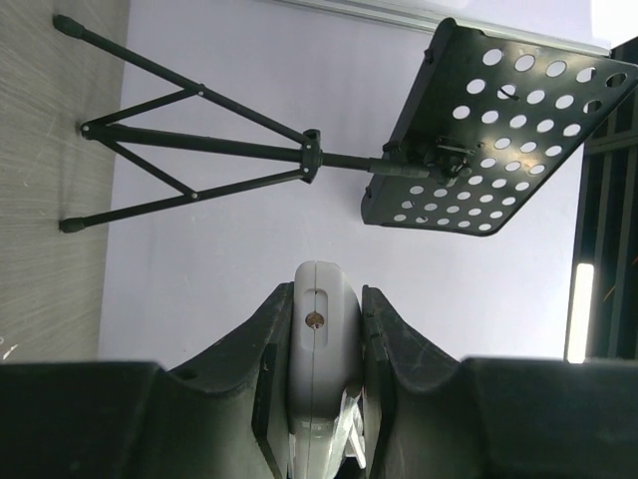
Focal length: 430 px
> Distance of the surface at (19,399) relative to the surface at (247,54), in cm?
82.9 cm.
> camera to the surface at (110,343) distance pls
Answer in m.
0.745 m.
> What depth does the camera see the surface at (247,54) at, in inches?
30.7 in.
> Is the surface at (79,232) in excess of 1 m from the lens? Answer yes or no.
No.
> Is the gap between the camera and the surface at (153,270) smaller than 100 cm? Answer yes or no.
Yes.
